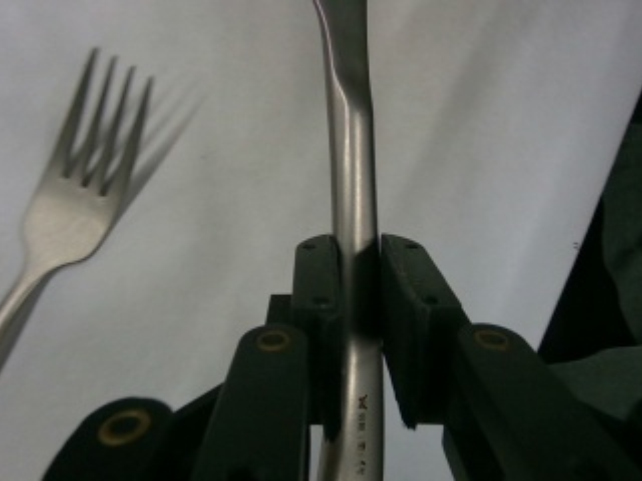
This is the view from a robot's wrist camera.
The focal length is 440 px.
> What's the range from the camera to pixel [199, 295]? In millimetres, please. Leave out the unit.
140
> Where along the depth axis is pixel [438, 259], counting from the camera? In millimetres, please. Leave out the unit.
162
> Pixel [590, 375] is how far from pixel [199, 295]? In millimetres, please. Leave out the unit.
201
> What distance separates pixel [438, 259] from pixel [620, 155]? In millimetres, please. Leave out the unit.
168
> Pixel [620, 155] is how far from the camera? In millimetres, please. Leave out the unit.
251
